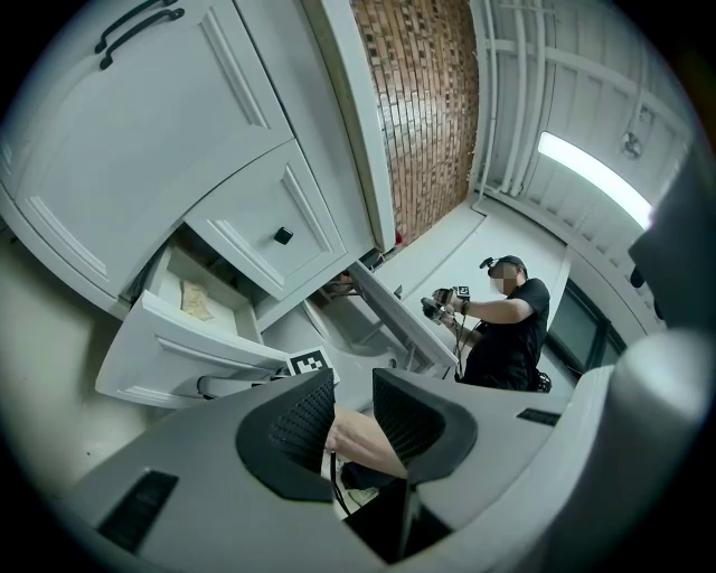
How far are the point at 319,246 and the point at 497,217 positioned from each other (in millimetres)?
2069

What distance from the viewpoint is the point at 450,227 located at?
1.541m

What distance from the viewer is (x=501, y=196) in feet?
4.666

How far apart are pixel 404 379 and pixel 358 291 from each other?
1.012 metres

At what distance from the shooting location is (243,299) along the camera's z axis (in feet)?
1.322

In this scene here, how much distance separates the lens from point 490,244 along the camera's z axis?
134.3 cm

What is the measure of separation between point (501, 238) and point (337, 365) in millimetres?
1843

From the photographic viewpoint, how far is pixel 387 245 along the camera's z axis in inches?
18.34

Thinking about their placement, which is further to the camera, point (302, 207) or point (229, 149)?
point (302, 207)

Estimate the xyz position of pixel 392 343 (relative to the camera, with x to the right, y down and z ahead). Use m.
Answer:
(0.245, 0.403, 1.126)

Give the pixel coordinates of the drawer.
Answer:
[168, 358]

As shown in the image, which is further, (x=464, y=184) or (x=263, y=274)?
(x=464, y=184)

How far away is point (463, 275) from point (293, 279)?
1.359 m

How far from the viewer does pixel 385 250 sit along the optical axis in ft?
1.561

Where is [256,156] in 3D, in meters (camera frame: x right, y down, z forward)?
(-0.150, -0.194, 0.195)

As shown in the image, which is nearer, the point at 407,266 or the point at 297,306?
the point at 297,306

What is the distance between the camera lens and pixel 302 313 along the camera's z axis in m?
0.727

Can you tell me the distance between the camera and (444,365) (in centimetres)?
54.4
